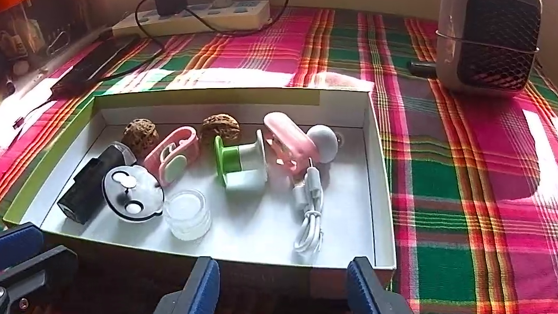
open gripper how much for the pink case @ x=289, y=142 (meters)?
0.024m

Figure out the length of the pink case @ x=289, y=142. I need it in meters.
0.045m

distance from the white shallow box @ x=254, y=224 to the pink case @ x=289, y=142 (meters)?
0.058m

